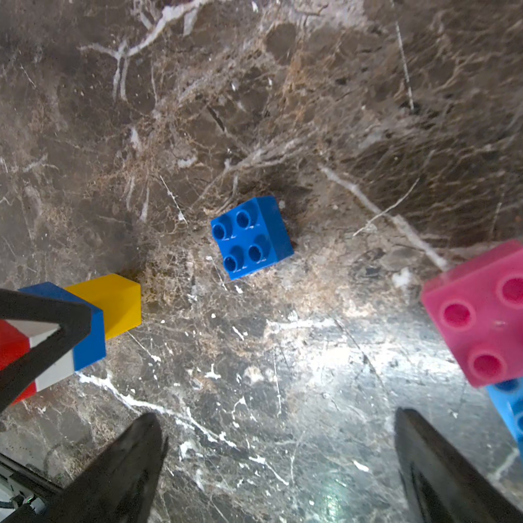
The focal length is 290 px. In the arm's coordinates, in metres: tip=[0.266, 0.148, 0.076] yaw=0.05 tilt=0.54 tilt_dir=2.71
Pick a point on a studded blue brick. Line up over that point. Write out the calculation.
Studded blue brick: pixel (249, 231)
Where the gripper would land: (341, 337)
Gap right in the image ≈ -0.042 m
Gap up in the image ≈ 0.051 m
Image right, in the arm's axes = (cos(yaw), sin(yaw)) = (cos(0.05), sin(0.05)) = (0.999, 0.050)
Image up, in the arm's axes = (-sin(yaw), cos(yaw)) = (-0.050, 0.999)
Move = gap right * image right + gap up * image up = -0.042 * (0.999, 0.050) + 0.051 * (-0.050, 0.999) = (-0.045, 0.049) m
Goal = tip + move = (0.266, 0.148) + (-0.045, 0.049) = (0.221, 0.197) m
Length of the move = sqrt((-0.045)^2 + 0.049^2) = 0.067 m
Lined up to begin with (within 0.02 m)? 0.067 >= 0.02, so no
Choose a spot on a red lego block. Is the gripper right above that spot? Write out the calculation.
Red lego block: pixel (504, 322)
Where the gripper would land: (341, 337)
Gap right in the image ≈ 0.059 m
Gap up in the image ≈ 0.035 m
Image right, in the arm's axes = (cos(yaw), sin(yaw)) = (cos(0.05), sin(0.05)) = (0.999, 0.050)
Image up, in the arm's axes = (-sin(yaw), cos(yaw)) = (-0.050, 0.999)
Move = gap right * image right + gap up * image up = 0.059 * (0.999, 0.050) + 0.035 * (-0.050, 0.999) = (0.057, 0.038) m
Goal = tip + move = (0.266, 0.148) + (0.057, 0.038) = (0.323, 0.186) m
Length of the move = sqrt(0.057^2 + 0.038^2) = 0.069 m
Lined up (within 0.02 m)? 0.069 >= 0.02, so no
